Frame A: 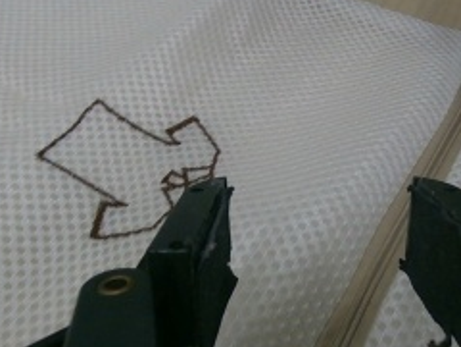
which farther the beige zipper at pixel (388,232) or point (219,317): the beige zipper at pixel (388,232)
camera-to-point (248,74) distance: 20 cm
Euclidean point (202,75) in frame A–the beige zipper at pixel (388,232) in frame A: 11 cm
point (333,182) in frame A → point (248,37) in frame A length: 9 cm
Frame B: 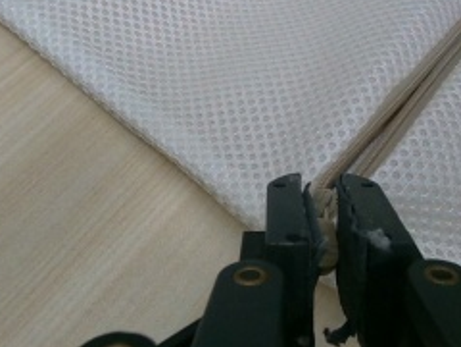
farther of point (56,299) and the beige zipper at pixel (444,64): the beige zipper at pixel (444,64)
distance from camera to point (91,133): 17 cm
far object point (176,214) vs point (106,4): point (106,4)
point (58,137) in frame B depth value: 17 cm
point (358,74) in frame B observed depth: 16 cm
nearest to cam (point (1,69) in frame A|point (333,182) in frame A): point (333,182) in frame A
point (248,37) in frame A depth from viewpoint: 21 cm
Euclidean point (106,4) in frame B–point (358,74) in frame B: 11 cm
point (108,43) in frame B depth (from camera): 18 cm
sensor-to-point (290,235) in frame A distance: 15 cm
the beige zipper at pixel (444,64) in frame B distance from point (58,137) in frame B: 15 cm
